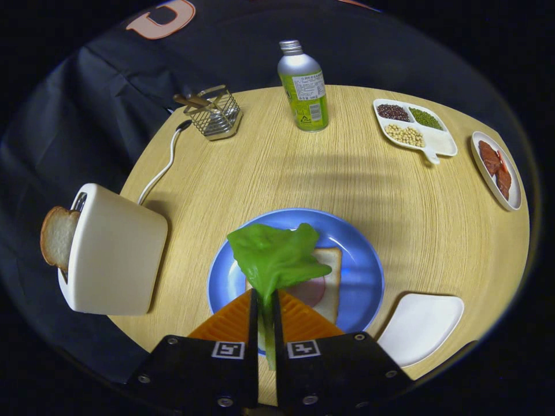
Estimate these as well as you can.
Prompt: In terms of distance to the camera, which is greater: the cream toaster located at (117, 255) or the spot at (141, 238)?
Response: The spot at (141, 238)

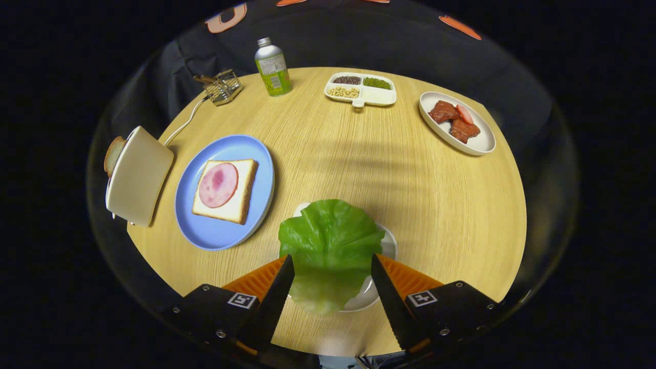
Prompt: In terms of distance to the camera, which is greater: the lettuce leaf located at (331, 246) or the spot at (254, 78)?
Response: The spot at (254, 78)

